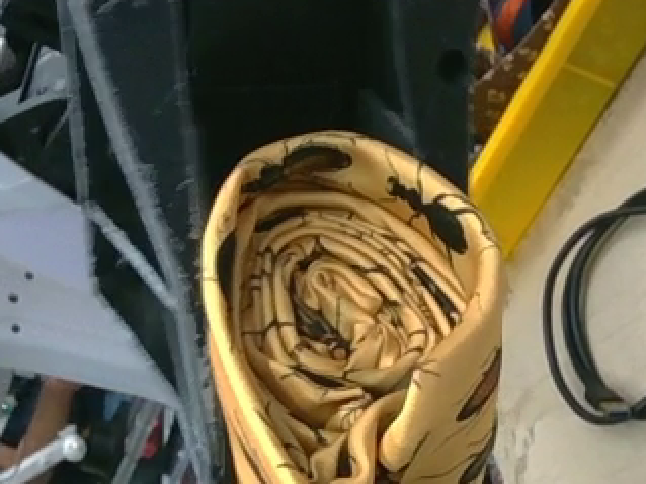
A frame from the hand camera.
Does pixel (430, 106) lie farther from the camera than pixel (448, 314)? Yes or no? yes
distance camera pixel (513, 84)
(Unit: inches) 21.4 inches
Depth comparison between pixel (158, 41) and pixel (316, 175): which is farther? pixel (158, 41)
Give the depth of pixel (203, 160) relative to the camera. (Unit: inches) 6.9 inches
